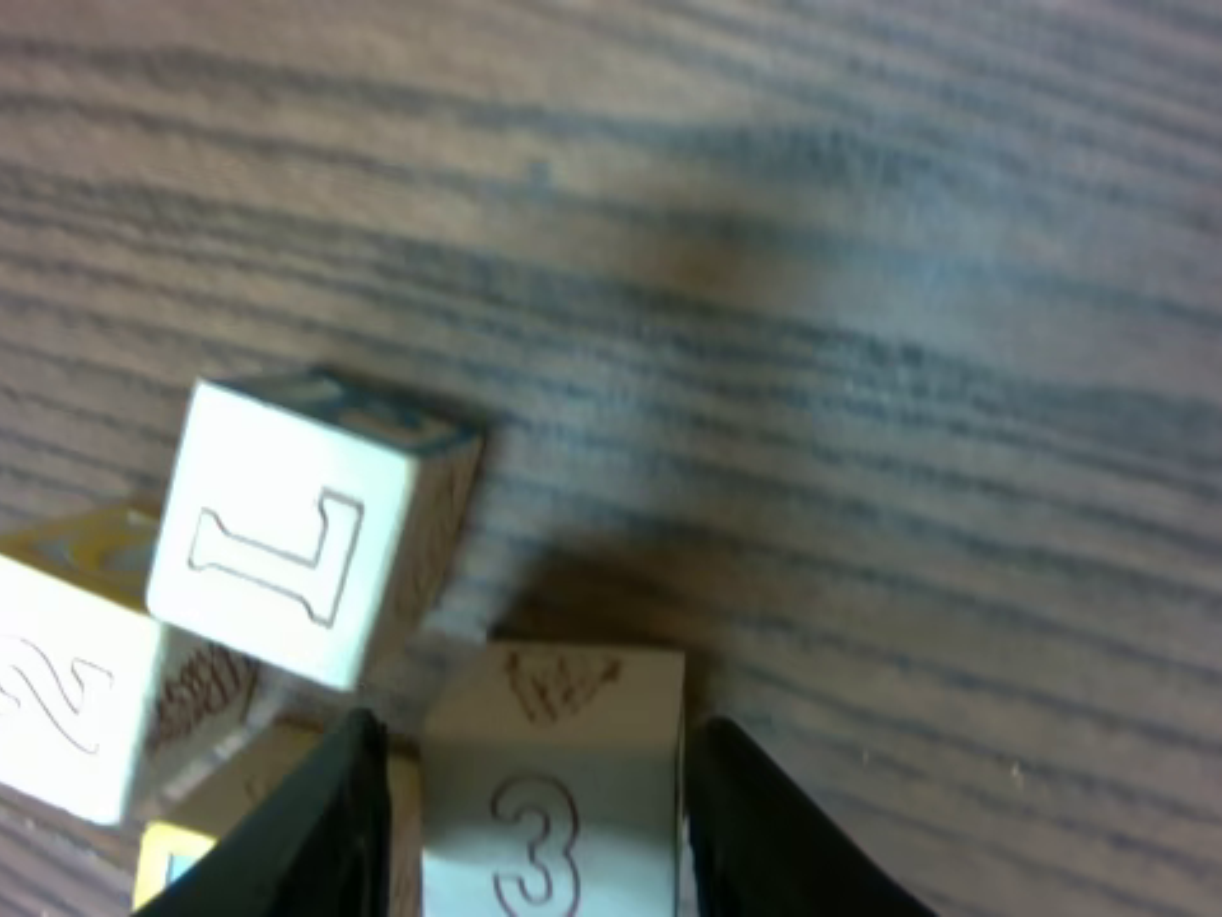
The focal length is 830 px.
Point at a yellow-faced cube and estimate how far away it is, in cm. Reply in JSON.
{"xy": [90, 696], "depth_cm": 10.4}
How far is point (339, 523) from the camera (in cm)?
9.6
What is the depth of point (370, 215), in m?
0.122
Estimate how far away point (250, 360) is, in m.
0.128
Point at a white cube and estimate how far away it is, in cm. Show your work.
Pixel: (553, 724)
Edge pixels: (426, 780), (678, 780)
Size in pixels = 678 - 426 = 252 px
Actual size: about 2.8 cm
Depth = focal length * actual size / size in pixels = 830 * 2.8 / 252 = 9.2 cm
